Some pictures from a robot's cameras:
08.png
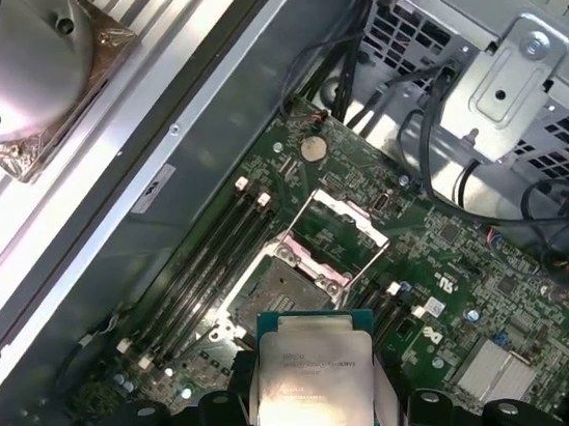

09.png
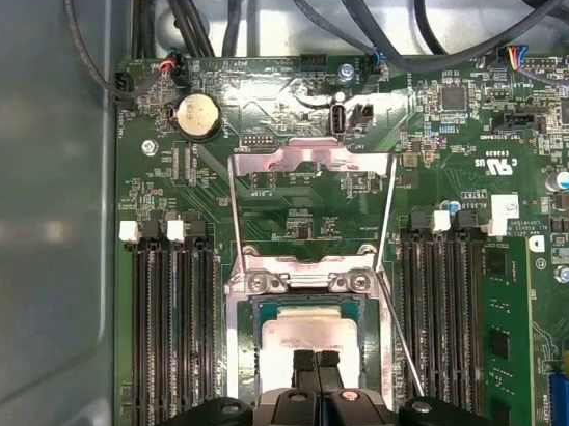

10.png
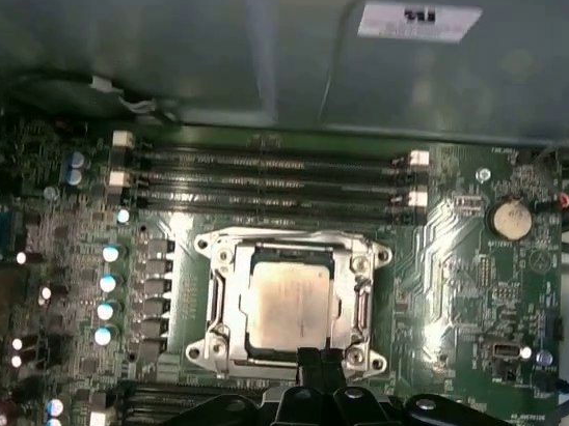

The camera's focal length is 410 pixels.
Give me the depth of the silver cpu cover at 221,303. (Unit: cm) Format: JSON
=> {"answer_cm": 20.9}
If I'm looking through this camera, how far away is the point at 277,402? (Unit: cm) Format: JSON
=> {"answer_cm": 11.4}
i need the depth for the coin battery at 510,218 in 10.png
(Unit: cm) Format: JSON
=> {"answer_cm": 21.0}
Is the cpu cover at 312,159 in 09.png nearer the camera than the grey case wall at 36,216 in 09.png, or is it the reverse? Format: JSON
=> {"answer": "grey case wall"}
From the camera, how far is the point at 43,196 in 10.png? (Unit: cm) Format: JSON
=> {"answer_cm": 21.8}
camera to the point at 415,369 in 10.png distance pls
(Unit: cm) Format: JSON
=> {"answer_cm": 21.1}
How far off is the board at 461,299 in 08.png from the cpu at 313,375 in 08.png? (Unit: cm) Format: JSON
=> {"answer_cm": 19.9}
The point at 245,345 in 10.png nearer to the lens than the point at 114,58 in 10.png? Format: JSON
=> {"answer": false}
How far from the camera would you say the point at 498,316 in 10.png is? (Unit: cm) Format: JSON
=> {"answer_cm": 21.3}
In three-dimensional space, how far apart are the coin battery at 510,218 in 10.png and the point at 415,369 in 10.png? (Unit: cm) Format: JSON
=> {"answer_cm": 9.3}
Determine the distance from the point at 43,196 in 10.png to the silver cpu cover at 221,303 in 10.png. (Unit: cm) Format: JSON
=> {"answer_cm": 11.0}
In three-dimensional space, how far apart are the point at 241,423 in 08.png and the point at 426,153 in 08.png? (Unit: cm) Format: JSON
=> {"answer_cm": 21.4}
